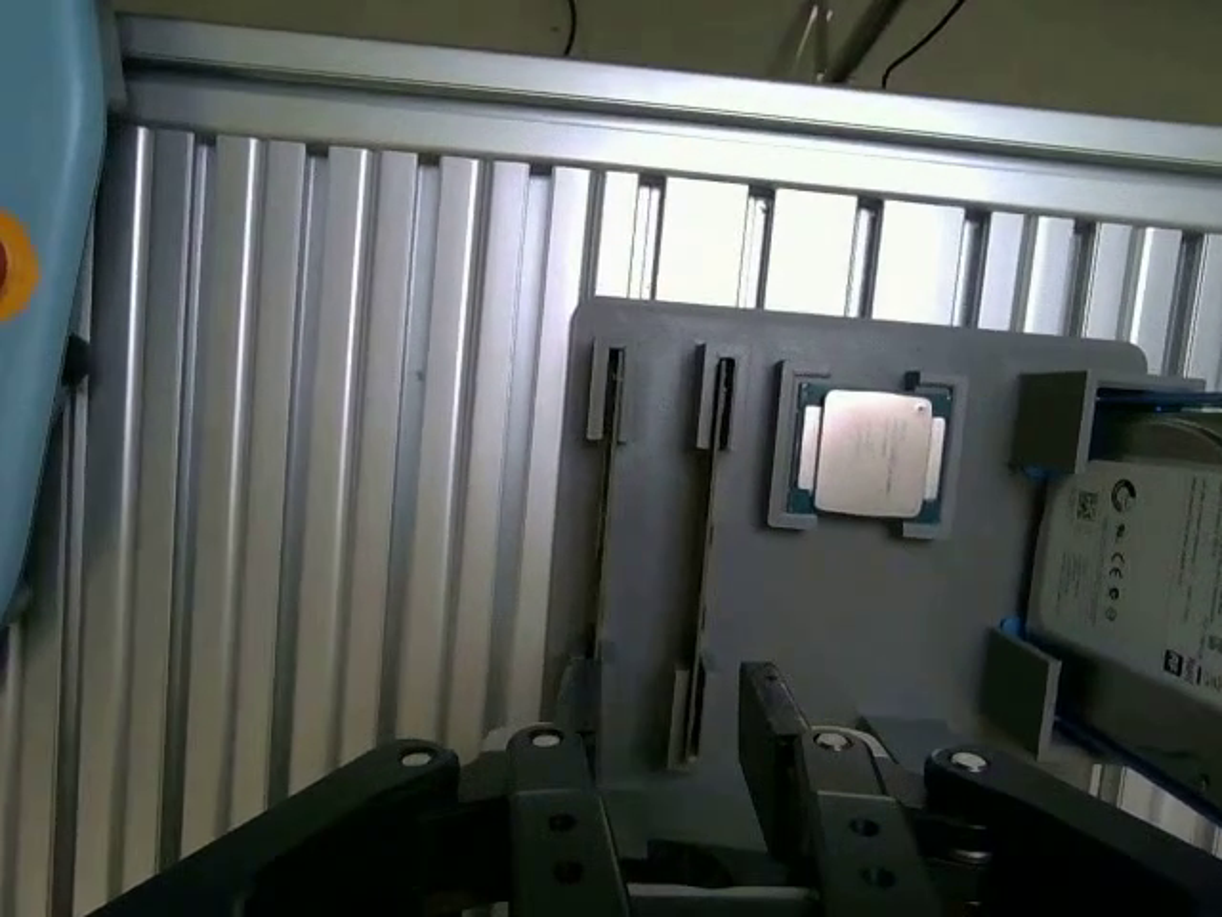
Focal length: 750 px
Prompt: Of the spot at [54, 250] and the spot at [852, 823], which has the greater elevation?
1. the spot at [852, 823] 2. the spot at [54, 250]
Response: 1.

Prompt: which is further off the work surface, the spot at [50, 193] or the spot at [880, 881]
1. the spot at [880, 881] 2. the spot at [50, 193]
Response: 1.

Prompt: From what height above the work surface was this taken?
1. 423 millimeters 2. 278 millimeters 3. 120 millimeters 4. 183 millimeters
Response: 2.

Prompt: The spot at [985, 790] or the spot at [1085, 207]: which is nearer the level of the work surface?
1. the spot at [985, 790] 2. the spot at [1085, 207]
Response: 2.

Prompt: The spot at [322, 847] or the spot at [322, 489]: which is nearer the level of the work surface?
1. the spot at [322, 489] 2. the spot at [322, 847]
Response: 1.

